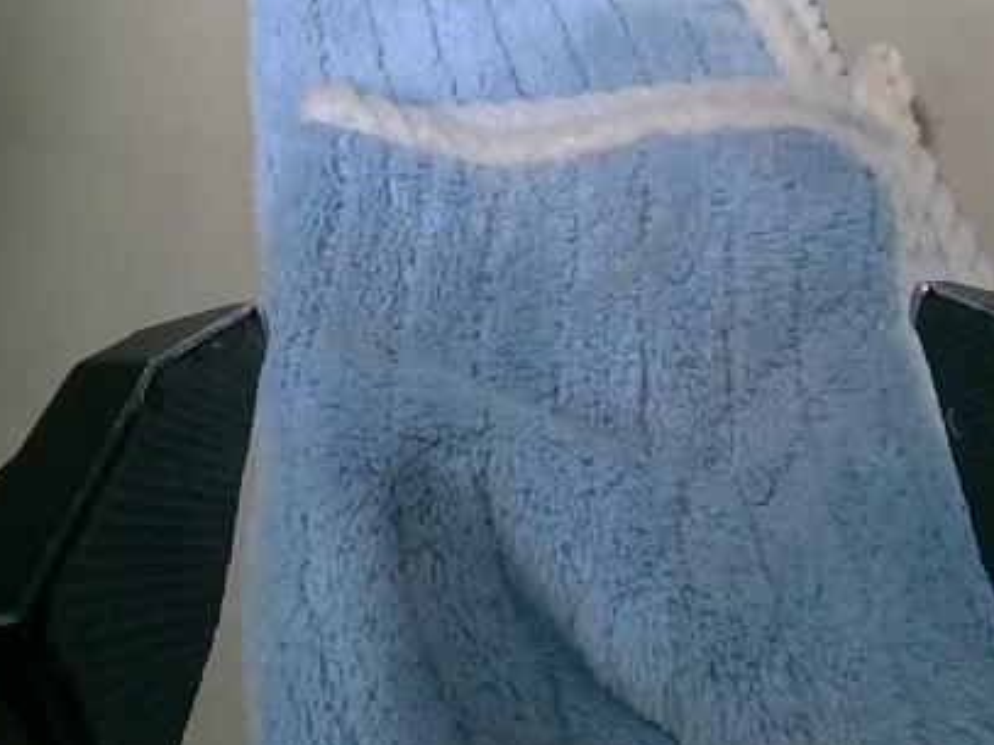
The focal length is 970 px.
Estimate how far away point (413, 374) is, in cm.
12.5
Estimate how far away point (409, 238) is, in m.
0.15
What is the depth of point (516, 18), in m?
0.19
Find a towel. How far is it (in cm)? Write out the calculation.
Pixel: (567, 323)
Edges: (263, 277), (991, 266)
Size in pixels = √((991 - 263)² + (277 - 266)²) = 728 px
Physical size ≈ 11.4 cm
Distance from the camera = focal length × physical size / size in pixels = 970 × 11.4 / 728 = 15.2 cm
